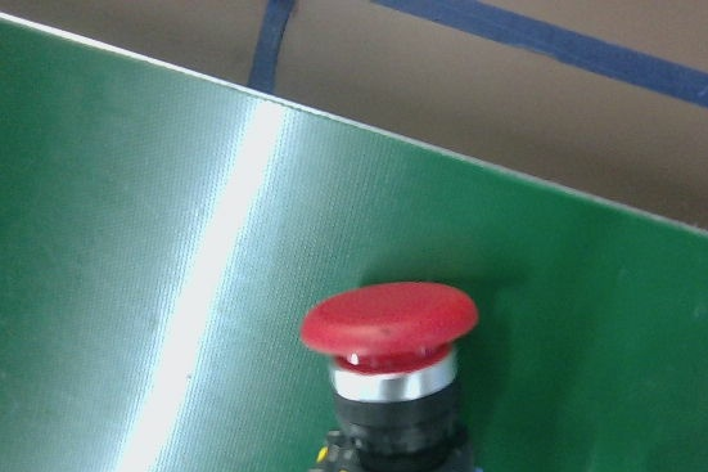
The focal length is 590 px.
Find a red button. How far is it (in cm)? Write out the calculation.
Location: (389, 327)
Edge pixels: (301, 332), (475, 323)
Size in pixels = √((475 - 301)² + (332 - 323)²) = 174 px
True size ≈ 3.8 cm
Depth = focal length · true size / size in pixels = 590 · 3.8 / 174 = 12.9 cm
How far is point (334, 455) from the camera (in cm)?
14.0
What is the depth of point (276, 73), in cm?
20.6
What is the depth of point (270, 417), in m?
0.16
